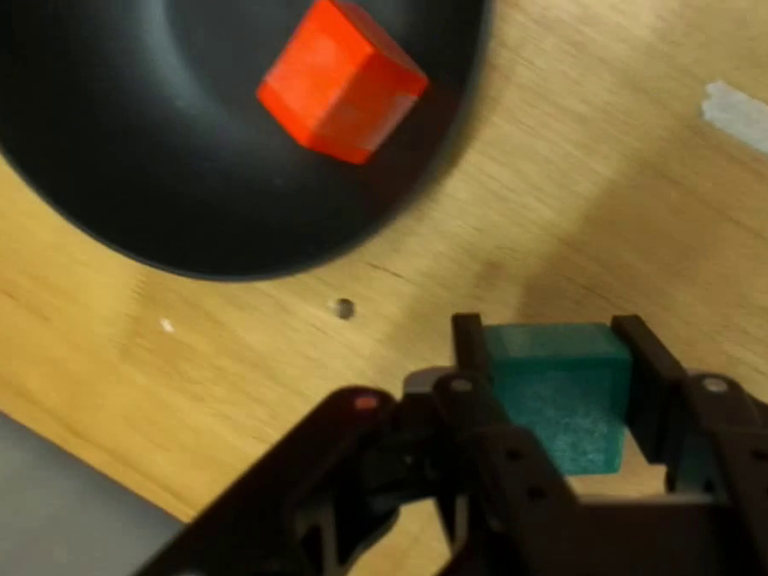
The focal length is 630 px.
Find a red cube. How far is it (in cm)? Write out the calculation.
Position in the image: (343, 81)
Endpoints: (288, 43), (395, 128)
Size in the image = sqrt((395 - 288)**2 + (128 - 43)**2) = 137 px
Actual size ~ 4.5 cm
Depth = focal length * actual size / size in the image = 630 * 4.5 / 137 = 20.7 cm
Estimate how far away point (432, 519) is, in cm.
30.5
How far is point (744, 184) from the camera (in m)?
0.220
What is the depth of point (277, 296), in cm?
27.8
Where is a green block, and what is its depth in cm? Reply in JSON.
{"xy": [563, 411], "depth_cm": 15.2}
